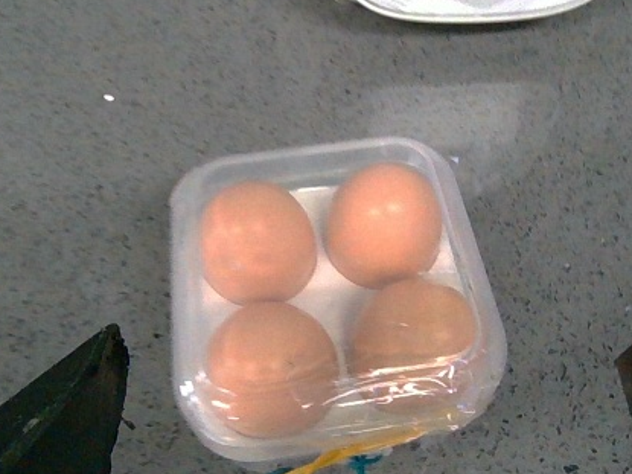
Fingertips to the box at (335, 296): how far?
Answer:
92 millimetres
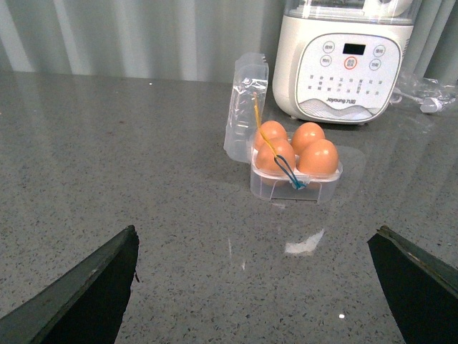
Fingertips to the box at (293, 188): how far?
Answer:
212 millimetres
